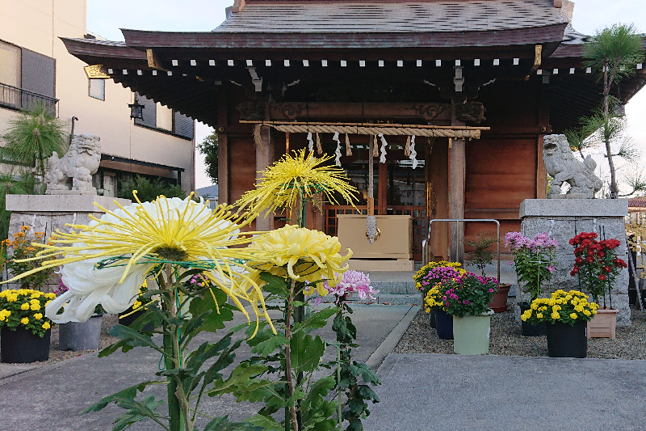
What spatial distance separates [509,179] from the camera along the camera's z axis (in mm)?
11586

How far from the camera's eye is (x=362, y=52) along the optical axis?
9.13 metres

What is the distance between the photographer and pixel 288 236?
144 cm

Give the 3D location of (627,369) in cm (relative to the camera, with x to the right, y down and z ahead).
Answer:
(275, 138, 480)

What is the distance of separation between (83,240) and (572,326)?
205 inches

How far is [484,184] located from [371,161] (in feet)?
9.49

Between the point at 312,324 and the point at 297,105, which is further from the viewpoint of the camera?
the point at 297,105

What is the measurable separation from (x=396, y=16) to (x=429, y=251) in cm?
560

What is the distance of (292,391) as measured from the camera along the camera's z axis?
1715mm

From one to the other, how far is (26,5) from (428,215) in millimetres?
13612

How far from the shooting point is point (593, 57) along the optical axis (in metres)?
8.00

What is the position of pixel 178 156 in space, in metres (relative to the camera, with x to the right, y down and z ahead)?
(-6.50, -2.64, 23.89)

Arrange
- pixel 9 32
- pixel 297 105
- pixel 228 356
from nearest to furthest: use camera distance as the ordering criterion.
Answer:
pixel 228 356
pixel 297 105
pixel 9 32

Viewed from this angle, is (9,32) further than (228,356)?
Yes

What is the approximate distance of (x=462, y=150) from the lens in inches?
395

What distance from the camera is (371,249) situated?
10797mm

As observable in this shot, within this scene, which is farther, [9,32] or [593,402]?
[9,32]

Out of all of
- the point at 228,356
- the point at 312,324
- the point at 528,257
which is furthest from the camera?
the point at 528,257

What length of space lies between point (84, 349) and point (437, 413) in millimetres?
4051

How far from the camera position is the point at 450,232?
404 inches

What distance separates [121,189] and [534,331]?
17480 mm

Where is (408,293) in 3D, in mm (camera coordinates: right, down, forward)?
(1511, 1375, 9445)

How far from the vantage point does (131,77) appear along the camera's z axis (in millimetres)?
10484
